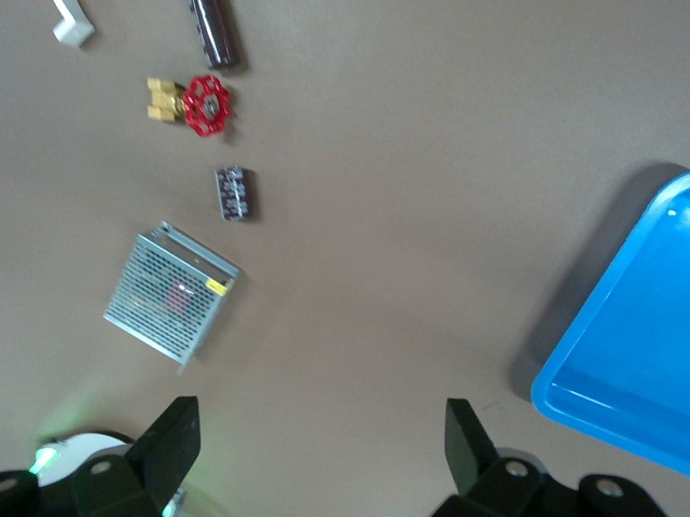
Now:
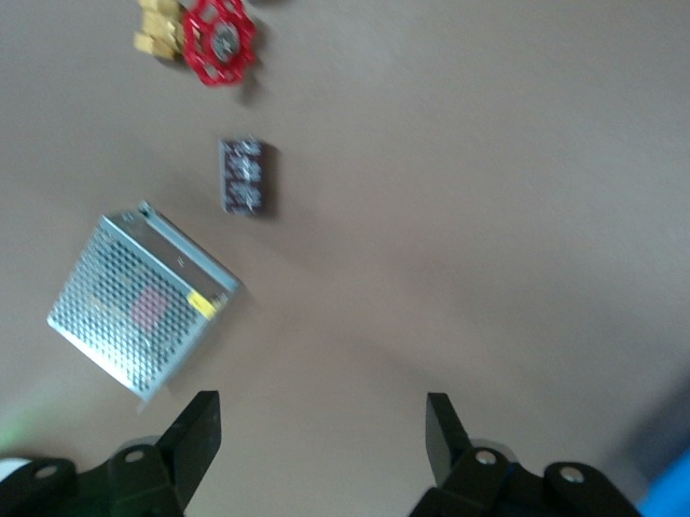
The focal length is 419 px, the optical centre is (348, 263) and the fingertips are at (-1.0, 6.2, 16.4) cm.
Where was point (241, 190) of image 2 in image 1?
[234, 204]
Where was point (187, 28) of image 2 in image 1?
[186, 103]
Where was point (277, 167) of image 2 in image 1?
[256, 184]
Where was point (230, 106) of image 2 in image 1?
[218, 147]
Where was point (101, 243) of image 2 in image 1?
[139, 254]
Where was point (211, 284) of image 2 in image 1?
[220, 274]
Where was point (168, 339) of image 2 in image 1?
[195, 315]
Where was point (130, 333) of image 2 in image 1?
[166, 315]
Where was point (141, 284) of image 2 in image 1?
[171, 279]
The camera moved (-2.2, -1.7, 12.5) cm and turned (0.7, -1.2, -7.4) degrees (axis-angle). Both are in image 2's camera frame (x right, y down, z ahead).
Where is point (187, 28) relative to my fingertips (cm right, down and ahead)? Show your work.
Match in image 1: (186, 103)
Lens distortion: small
Corrected for the turn = (186, 103) rotated by (-0.7, 1.2, 7.4) degrees = (218, 91)
Shift in y = 91 - 28 = 63 px
Pixels from centre = 91 - 263 = -172 px
Depth = (focal length * move down - pixels from centre * move ahead) / shift = (419 * (-1.7) - (-172) * 12.5) / 63 = (-712.3 - (-2150)) / 63 = 1437.7 / 63 = 22.8 cm
Right of the camera ~ -8.9 cm
Down from the camera ~ -12.9 cm
From the fingertips = (right, down, depth) - fingertips = (-8.9, -12.9, 22.8) - (-1.0, 6.2, 16.4) = (-7.9, -19.1, 6.4) cm
Between the fingers? no
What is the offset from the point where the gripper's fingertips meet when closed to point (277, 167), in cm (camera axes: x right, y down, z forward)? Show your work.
Match in image 1: (256, 184)
Lens distortion: small
Corrected for the turn = (256, 184) rotated by (-0.7, 1.2, 7.4) degrees = (276, 179)
Shift in y = 179 - 167 = 12 px
Pixels from centre = 179 - 263 = -84 px
Depth = (focal length * move down - pixels from centre * move ahead) / shift = (419 * (-1.7) - (-84) * 12.5) / 12 = (-712.3 - (-1050)) / 12 = 337.7 / 12 = 28.1 cm
Right of the camera = (x - centre x) * depth / focal length = (277 - 348) * 28.1 / 419 = -4.8 cm
Down from the camera = (y - centre y) * depth / focal length = (167 - 263) * 28.1 / 419 = -6.4 cm
From the fingertips = (right, down, depth) - fingertips = (-4.8, -6.4, 28.1) - (-1.0, 6.2, 16.4) = (-3.8, -12.6, 11.7) cm
Between the fingers? no
